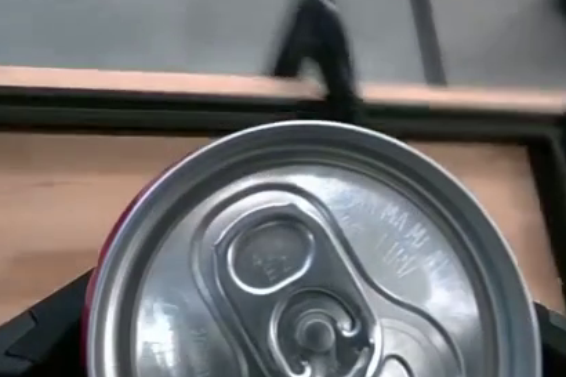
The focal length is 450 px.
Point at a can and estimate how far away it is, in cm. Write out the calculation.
Position in the image: (311, 314)
Endpoints: (95, 282), (522, 282)
Size in the image = 522 - 95 = 427 px
Actual size ≈ 6.4 cm
Depth = focal length × actual size / size in the image = 450 × 6.4 / 427 = 6.7 cm
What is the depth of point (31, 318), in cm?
7.0
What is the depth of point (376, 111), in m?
0.274
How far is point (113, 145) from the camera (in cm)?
26.1
